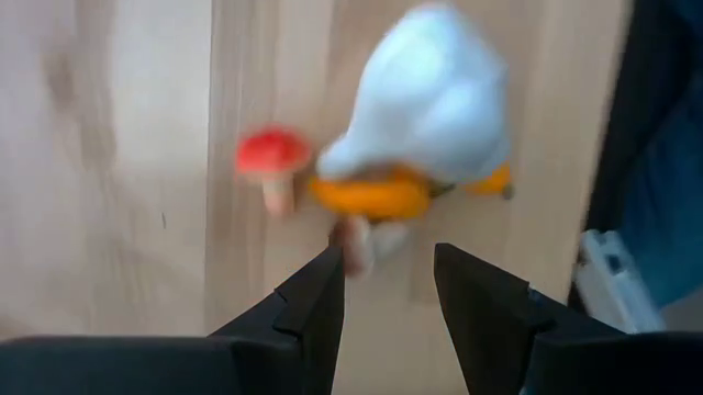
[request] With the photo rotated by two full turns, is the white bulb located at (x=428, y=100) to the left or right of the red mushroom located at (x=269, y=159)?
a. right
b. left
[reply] a
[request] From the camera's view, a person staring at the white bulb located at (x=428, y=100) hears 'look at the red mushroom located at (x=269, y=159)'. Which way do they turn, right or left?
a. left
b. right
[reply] a
